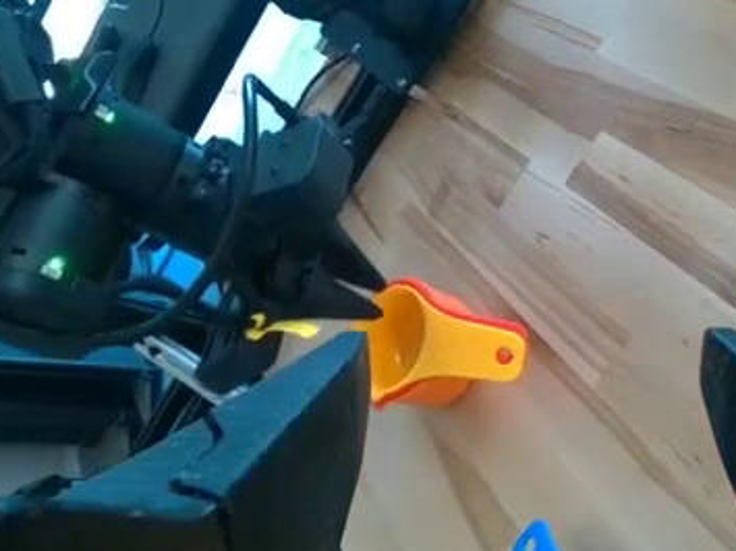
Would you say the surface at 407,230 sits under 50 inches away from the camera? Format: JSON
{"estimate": true}
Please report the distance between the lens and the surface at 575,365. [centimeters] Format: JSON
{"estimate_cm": 39.9}
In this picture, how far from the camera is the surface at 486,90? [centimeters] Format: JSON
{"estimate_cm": 53.6}
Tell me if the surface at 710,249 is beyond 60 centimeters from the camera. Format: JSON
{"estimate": false}
